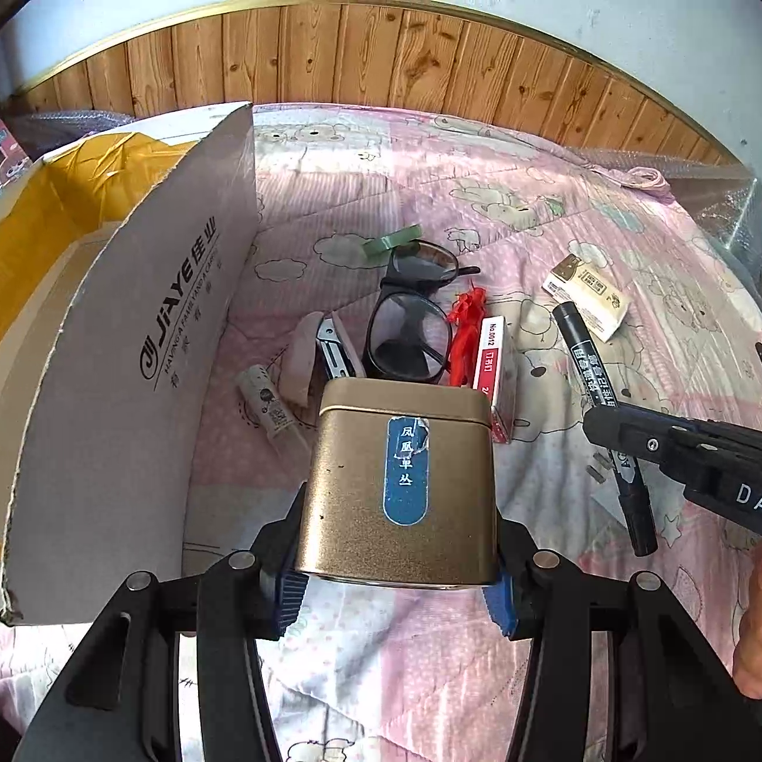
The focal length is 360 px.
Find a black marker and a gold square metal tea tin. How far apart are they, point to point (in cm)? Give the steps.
Black marker: at (632, 493), depth: about 13.8 cm
Gold square metal tea tin: at (401, 482), depth: about 8.0 cm
Gap across the image: about 11.3 cm
Depth gap = 13.8 - 8.0 = 5.8 cm
Total distance = sqrt(gap across the image^2 + depth gap^2) = sqrt(11.3^2 + 5.8^2) = 12.7 cm
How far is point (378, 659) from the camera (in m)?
0.14
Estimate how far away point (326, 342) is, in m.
0.21
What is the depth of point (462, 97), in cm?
43.6
